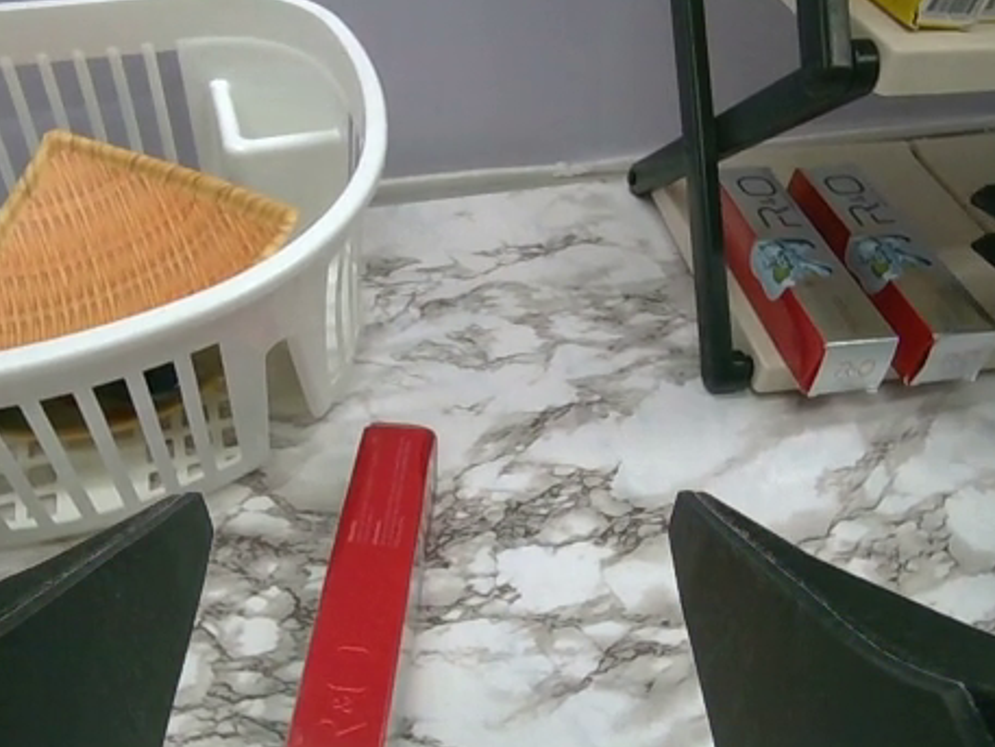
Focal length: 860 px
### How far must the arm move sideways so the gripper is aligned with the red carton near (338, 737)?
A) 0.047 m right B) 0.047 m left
B)

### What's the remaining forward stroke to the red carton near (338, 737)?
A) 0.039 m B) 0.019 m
A)

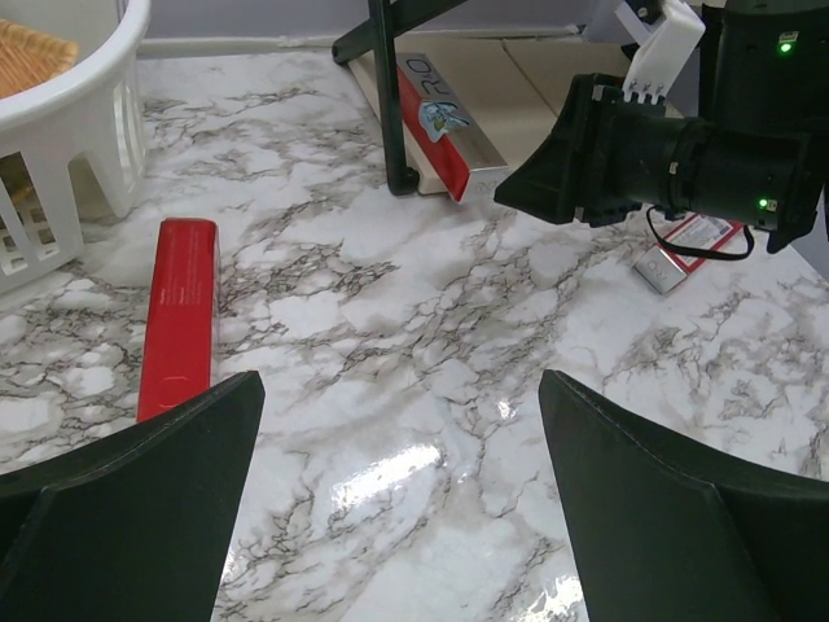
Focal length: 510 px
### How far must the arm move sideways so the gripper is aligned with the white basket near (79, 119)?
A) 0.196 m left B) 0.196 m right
A)

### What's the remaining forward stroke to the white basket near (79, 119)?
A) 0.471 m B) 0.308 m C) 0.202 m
C)

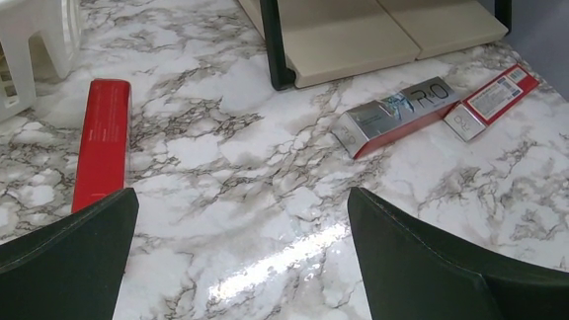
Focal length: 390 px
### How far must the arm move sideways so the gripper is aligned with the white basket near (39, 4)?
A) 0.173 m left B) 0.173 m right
A)

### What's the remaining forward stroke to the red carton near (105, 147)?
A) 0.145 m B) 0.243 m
A)

